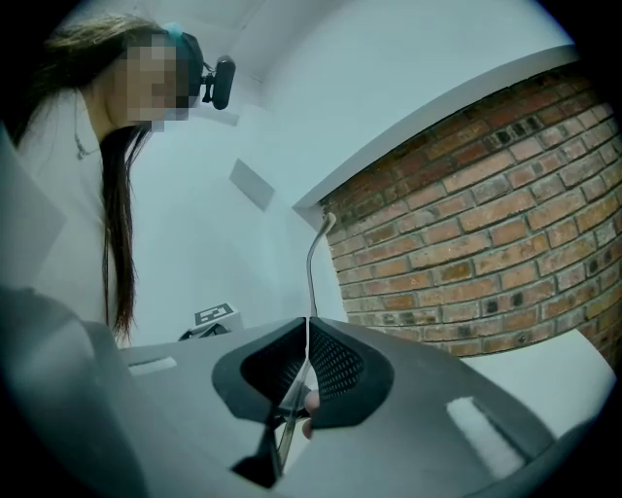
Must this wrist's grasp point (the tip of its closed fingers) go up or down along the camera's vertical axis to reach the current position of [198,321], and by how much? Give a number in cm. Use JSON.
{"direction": "down", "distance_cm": 4.4}

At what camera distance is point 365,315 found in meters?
0.514

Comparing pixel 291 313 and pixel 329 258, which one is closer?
pixel 291 313

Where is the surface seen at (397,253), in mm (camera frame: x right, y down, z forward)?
(276, 21, 435)

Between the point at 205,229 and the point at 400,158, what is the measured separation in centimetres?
74.2

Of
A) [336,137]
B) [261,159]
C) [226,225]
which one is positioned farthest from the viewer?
[261,159]

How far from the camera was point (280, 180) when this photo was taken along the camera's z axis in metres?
0.626

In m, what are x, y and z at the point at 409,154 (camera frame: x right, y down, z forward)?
(0.322, -0.305, 0.382)

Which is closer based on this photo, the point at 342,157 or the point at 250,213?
the point at 342,157

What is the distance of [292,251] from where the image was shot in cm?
56.8

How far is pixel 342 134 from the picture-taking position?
0.391 m

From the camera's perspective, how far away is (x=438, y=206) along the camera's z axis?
337mm

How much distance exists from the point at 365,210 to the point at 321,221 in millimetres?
223

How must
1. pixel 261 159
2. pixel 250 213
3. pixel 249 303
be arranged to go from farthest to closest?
1. pixel 261 159
2. pixel 250 213
3. pixel 249 303

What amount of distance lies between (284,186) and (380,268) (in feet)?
1.707

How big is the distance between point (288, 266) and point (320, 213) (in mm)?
302

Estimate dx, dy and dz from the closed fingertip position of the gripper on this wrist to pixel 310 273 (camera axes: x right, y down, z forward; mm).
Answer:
(3, 54, 472)

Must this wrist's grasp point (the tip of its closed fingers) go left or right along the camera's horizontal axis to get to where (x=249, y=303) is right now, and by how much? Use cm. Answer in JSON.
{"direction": "left", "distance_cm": 21.1}

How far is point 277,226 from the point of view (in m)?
0.592

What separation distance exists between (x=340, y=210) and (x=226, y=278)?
0.518 meters

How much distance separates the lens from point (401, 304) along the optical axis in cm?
41.5

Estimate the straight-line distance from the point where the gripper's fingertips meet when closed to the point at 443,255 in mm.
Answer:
440

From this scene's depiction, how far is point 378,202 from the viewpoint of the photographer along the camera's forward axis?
18.91 inches

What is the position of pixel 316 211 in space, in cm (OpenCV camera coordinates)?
(2.3, -16.6, 67.8)

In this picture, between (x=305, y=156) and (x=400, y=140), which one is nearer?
(x=400, y=140)

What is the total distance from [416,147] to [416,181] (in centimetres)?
12.1

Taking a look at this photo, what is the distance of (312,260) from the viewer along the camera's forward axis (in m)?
0.601
